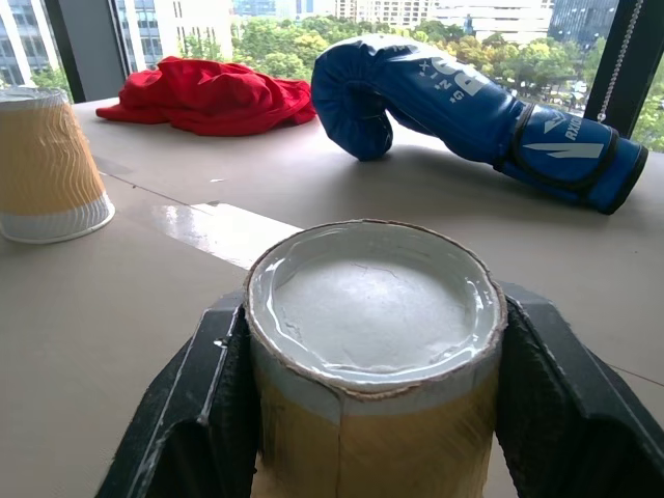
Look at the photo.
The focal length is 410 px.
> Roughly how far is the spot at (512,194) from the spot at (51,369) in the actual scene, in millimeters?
327 millimeters or so.
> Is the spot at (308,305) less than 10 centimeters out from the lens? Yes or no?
yes
